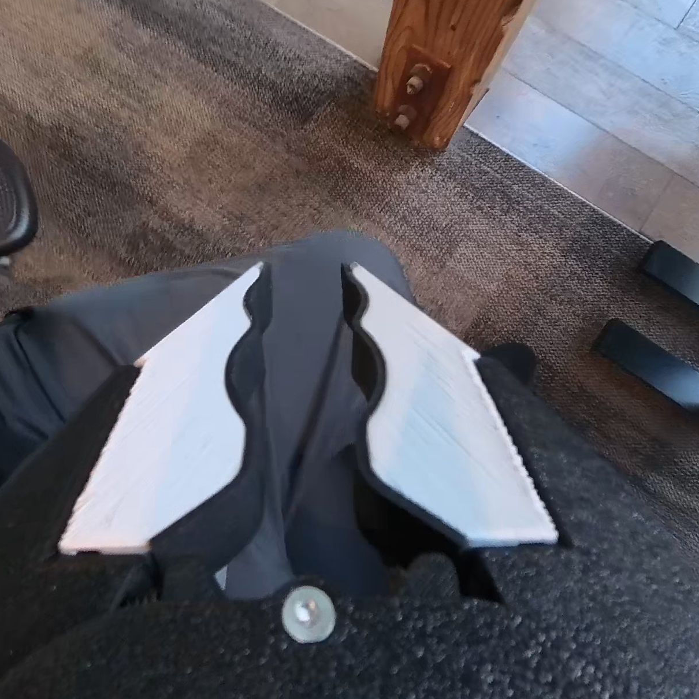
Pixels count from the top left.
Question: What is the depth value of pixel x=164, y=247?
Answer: About 870 mm.

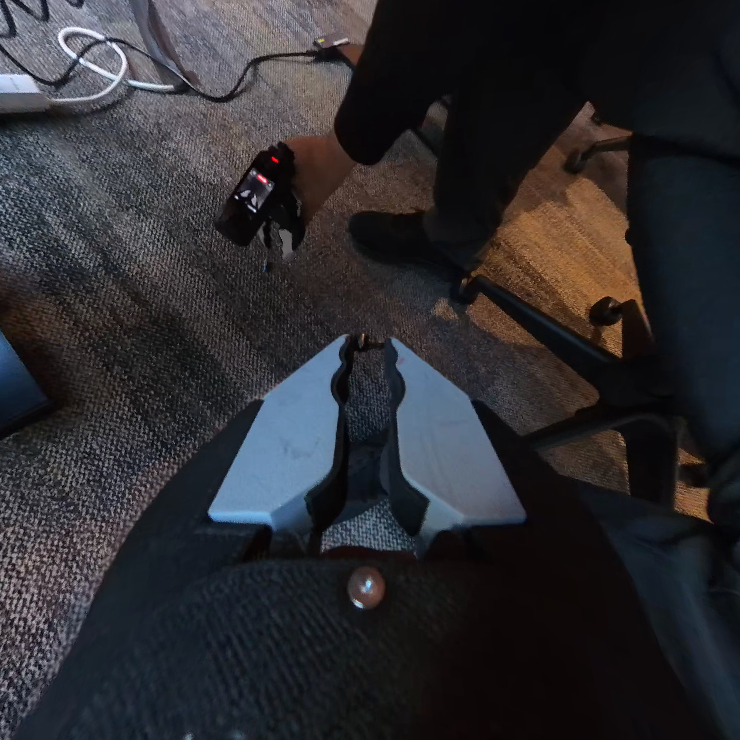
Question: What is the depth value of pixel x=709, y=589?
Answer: About 172 mm.

